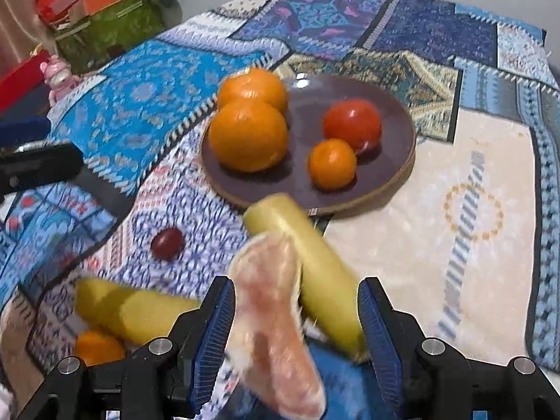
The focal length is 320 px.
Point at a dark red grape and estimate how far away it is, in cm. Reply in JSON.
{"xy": [167, 242], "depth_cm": 22.0}
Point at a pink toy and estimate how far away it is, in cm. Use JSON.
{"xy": [57, 71], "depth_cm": 71.8}
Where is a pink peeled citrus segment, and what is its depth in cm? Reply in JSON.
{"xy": [275, 331], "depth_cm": 16.2}
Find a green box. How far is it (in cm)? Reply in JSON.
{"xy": [107, 27], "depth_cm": 111.0}
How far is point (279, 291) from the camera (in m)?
0.166
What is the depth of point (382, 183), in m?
0.228
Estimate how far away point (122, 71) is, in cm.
39.7
